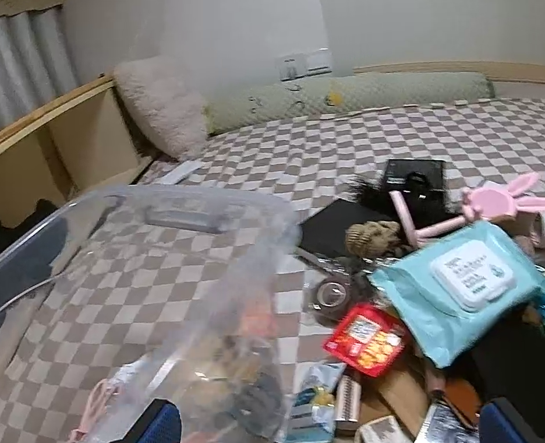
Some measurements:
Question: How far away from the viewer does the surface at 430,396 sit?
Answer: 25.9 centimetres.

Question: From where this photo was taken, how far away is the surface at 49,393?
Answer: 36.8 centimetres.

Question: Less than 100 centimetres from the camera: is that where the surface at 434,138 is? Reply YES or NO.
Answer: YES.

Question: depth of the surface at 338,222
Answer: 47.1 centimetres.

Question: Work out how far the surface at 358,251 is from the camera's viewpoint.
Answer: 36.5 centimetres.

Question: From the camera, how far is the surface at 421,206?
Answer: 45.1 centimetres.

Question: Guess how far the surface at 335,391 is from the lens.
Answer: 28.5 centimetres.

